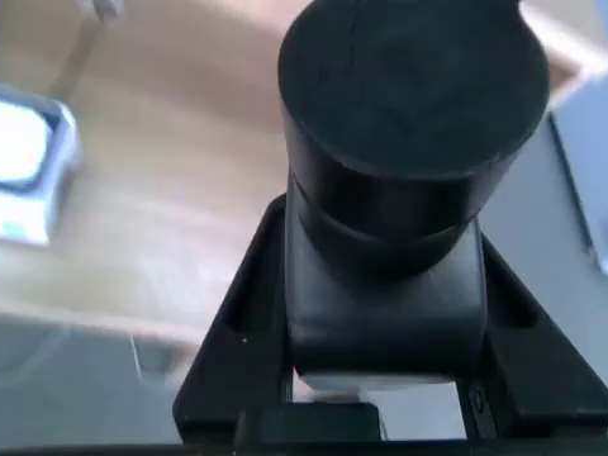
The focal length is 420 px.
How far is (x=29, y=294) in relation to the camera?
38.2cm

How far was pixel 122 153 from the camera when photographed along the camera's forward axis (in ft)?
1.556

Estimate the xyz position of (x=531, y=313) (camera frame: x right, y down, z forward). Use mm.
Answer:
(47, 18, 83)

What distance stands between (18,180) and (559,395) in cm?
42.1

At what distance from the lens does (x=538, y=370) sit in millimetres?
72

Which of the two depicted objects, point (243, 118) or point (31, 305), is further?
point (243, 118)

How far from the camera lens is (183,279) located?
44.1 centimetres

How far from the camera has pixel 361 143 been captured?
0.049 metres

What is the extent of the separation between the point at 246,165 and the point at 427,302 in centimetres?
47.5

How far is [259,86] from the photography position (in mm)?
596

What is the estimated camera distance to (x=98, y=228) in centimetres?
43.0

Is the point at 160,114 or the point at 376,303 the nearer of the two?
the point at 376,303

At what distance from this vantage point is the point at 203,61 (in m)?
0.577

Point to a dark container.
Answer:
[409, 114]

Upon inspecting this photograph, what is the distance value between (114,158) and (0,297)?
0.176m

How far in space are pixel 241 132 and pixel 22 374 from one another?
2.561 ft

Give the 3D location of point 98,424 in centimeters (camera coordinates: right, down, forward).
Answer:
(-45.6, 43.8, 93.1)

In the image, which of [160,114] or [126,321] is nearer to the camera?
[126,321]
